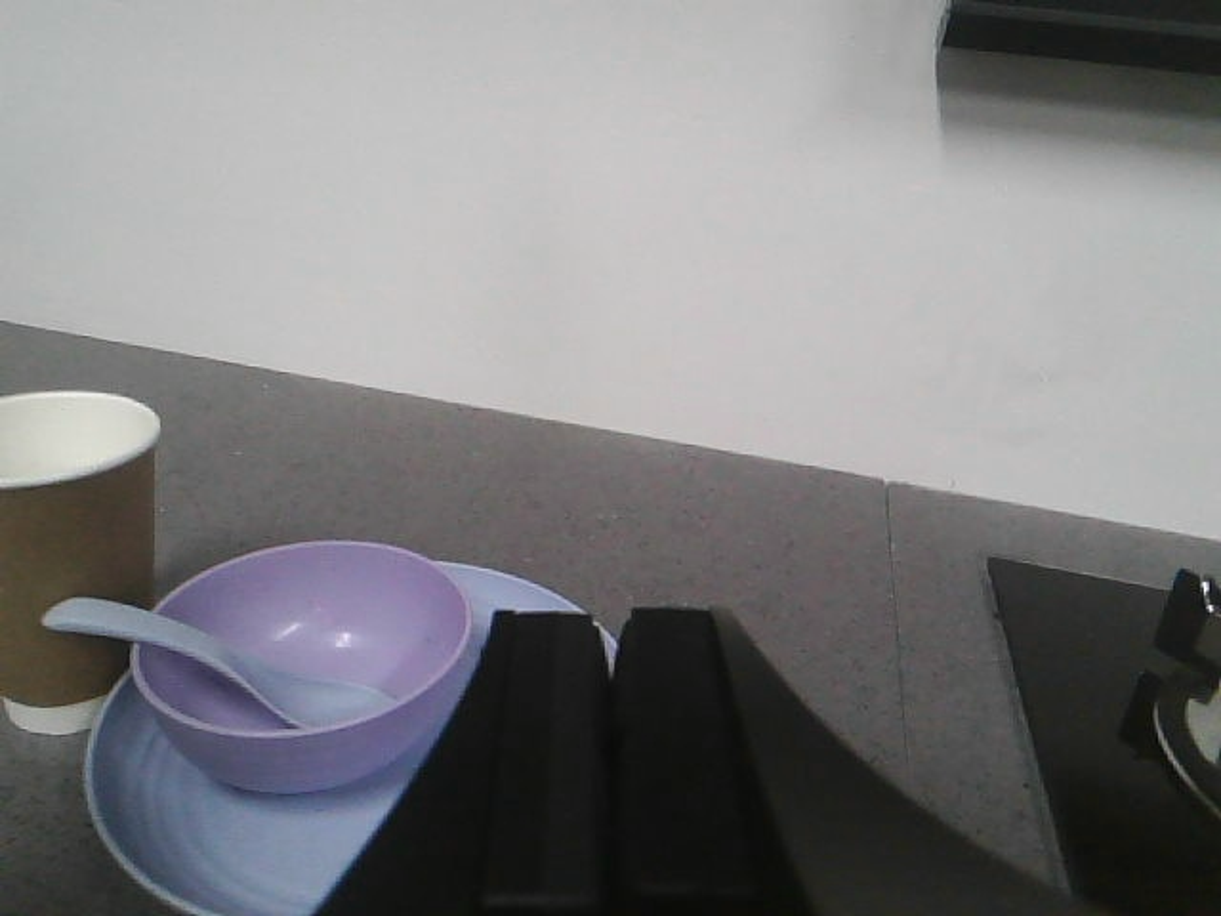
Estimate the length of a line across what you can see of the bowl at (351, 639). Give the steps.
True size ≈ 13.1 cm
Opposite edges: (166, 732), (456, 587)
Apparent size = √((456 - 166)² + (732 - 587)²) = 324 px
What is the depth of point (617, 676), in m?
0.102
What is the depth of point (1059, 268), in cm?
64.3
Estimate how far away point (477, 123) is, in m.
0.704
